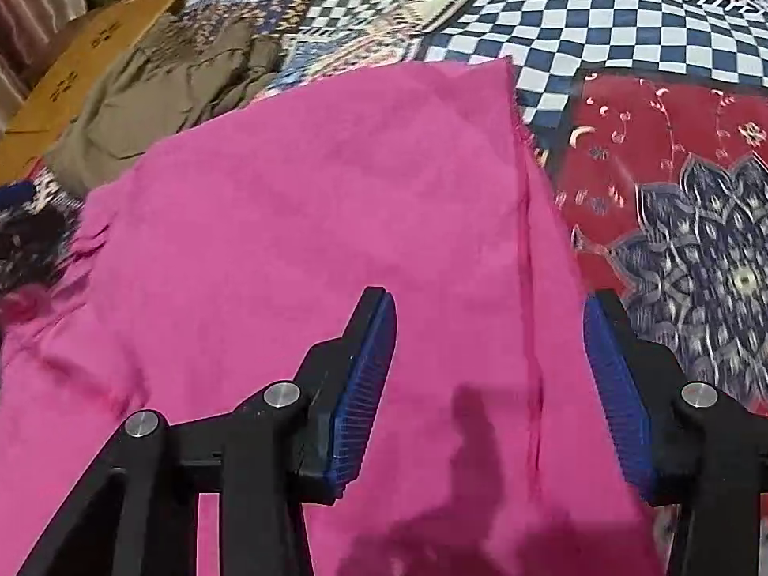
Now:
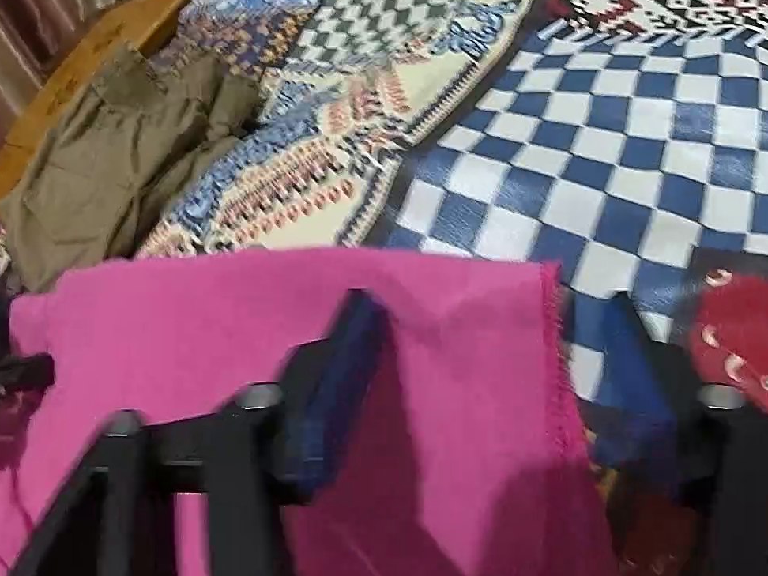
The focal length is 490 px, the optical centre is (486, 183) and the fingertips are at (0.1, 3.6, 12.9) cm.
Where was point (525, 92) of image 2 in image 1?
[484, 13]
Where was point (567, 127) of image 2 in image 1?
[508, 26]
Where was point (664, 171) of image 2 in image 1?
[561, 39]
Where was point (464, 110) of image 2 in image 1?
[449, 22]
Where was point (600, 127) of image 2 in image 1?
[526, 25]
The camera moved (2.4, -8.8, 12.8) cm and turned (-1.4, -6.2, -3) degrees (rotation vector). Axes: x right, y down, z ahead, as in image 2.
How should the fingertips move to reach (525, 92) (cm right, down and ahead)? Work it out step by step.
Same point in image 1: (484, 13)
Lens distortion: too large to triangulate
Depth by eye: about 18.2 cm
Right of the camera = (x - centre x) * depth / focal length = (525 - 486) * 18.2 / 490 = 1.4 cm
Down from the camera = (y - centre y) * depth / focal length = (92 - 183) * 18.2 / 490 = -3.4 cm
From the fingertips = (right, down, depth) - fingertips = (1.4, -3.4, 18.2) - (0.1, 3.6, 12.9) = (1.3, -7.0, 5.3) cm
Between the fingers? no
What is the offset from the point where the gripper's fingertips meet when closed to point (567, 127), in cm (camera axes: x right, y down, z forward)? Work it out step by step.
Same point in image 1: (508, 26)
Lens distortion: too large to triangulate
Depth by eye: about 16.9 cm
Right of the camera = (x - centre x) * depth / focal length = (567 - 486) * 16.9 / 490 = 2.8 cm
Down from the camera = (y - centre y) * depth / focal length = (127 - 183) * 16.9 / 490 = -1.9 cm
From the fingertips = (right, down, depth) - fingertips = (2.8, -1.9, 16.9) - (0.1, 3.6, 12.9) = (2.7, -5.5, 4.0) cm
Between the fingers? no
